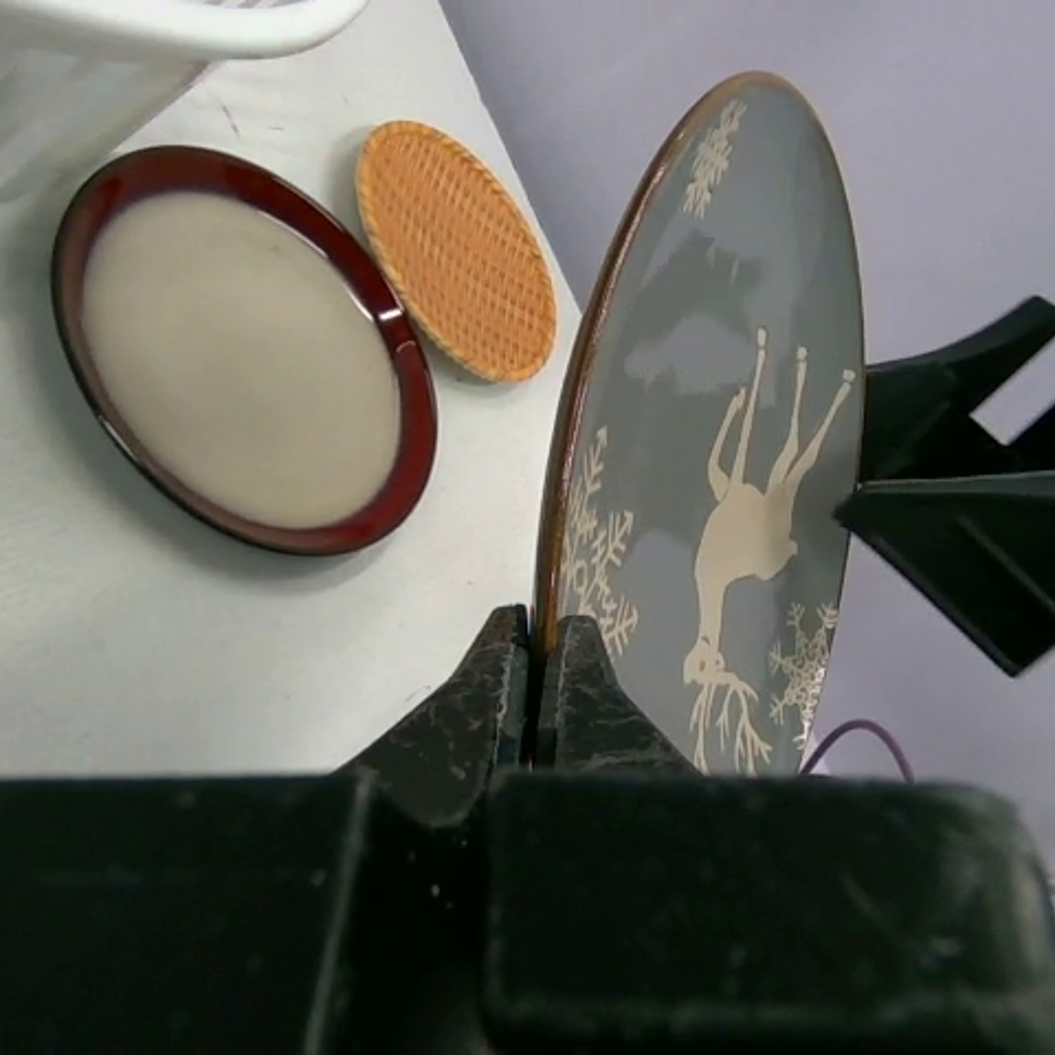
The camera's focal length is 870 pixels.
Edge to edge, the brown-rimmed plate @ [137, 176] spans 19.9cm.
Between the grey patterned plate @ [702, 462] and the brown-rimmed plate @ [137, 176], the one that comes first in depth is the grey patterned plate.
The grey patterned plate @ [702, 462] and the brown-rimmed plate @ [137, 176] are 31.2cm apart.
